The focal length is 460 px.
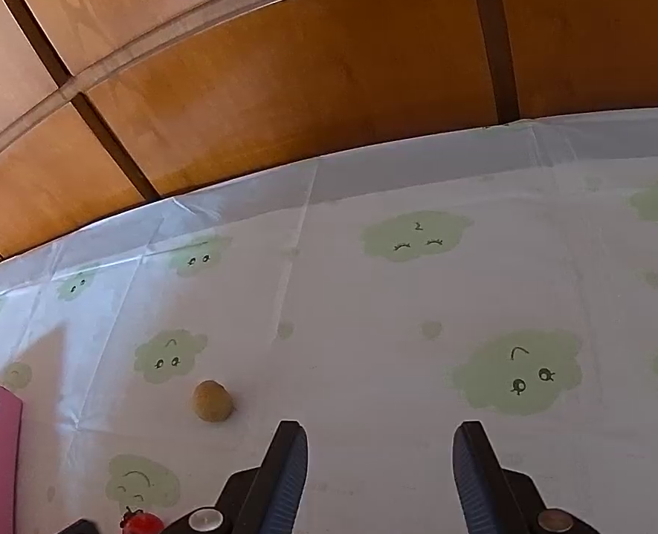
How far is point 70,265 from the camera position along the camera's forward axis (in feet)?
1.529

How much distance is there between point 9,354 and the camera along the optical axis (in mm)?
411

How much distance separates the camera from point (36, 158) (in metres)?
0.465

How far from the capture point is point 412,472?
20.1 cm

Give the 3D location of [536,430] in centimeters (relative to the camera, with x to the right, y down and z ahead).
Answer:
(9.8, 7.7, 19.0)

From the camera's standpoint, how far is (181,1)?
0.319m

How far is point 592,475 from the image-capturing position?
165mm

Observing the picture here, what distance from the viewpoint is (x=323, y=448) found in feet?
0.745

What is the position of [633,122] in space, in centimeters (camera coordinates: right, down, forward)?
(24.0, -12.4, 29.6)

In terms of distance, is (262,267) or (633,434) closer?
(633,434)

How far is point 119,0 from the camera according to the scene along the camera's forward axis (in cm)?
31.7

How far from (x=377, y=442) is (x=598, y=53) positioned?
13.12 inches

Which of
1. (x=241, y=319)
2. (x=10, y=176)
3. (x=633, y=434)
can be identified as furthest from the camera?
(x=10, y=176)

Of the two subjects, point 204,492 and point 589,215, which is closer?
point 204,492

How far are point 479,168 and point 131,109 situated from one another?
332 millimetres

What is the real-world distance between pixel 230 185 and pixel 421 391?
0.936 ft

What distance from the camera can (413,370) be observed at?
0.778ft

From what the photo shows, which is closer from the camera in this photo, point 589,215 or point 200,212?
point 589,215

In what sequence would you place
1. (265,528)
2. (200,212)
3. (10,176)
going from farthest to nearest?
1. (10,176)
2. (200,212)
3. (265,528)

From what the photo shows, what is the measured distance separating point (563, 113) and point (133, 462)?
0.429 meters

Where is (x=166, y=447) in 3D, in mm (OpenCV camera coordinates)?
(-107, 112, 263)

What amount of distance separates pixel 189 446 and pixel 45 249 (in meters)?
0.430

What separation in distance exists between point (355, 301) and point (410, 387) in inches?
2.81
